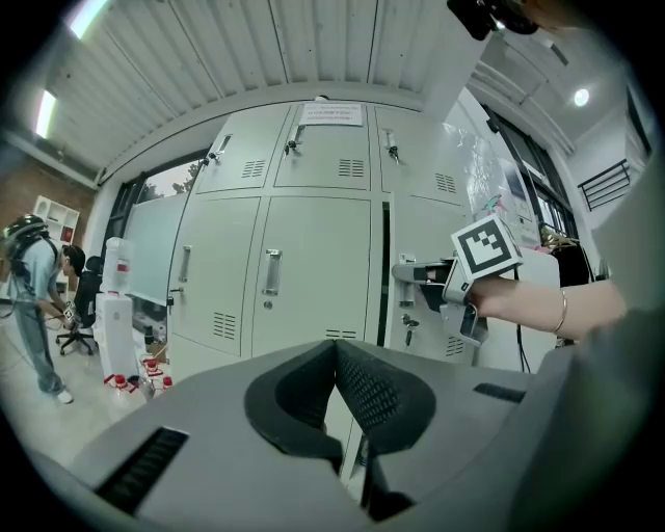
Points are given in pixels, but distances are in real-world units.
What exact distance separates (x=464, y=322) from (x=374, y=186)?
1.218 feet

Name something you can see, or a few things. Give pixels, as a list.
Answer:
- paper notice (334, 113)

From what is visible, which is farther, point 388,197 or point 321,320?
point 388,197

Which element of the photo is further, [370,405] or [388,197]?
[388,197]

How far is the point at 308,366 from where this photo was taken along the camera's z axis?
7.6 cm

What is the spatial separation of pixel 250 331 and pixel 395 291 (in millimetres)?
351

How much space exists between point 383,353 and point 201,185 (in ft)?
2.21

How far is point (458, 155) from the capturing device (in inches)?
20.04

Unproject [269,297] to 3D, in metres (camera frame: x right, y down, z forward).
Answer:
(-0.149, 0.081, 0.355)

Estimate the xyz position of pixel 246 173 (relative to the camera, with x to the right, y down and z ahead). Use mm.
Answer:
(-266, -282, 414)

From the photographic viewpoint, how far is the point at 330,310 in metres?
0.35

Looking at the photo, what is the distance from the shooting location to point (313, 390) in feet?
0.25

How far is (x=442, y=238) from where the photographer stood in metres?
0.36

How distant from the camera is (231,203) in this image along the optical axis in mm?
398

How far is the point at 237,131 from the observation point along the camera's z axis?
453 millimetres

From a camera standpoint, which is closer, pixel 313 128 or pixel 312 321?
pixel 312 321

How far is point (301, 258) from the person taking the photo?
0.37 meters

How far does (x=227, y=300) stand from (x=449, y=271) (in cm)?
47.7
